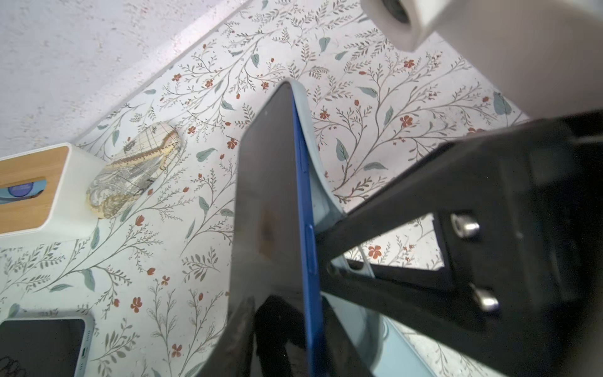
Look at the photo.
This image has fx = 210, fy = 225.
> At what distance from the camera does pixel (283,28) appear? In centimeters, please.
37.5
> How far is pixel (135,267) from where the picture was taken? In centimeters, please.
28.5
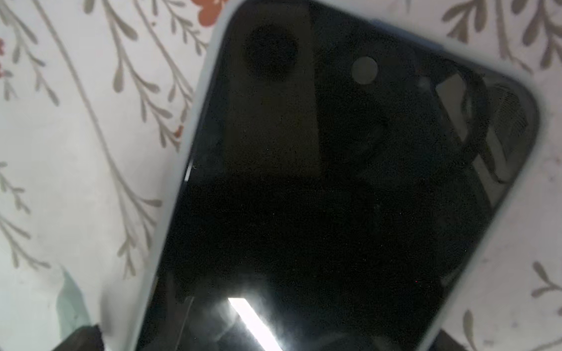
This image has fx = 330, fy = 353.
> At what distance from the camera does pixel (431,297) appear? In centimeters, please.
9.0
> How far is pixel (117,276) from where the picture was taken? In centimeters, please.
9.4
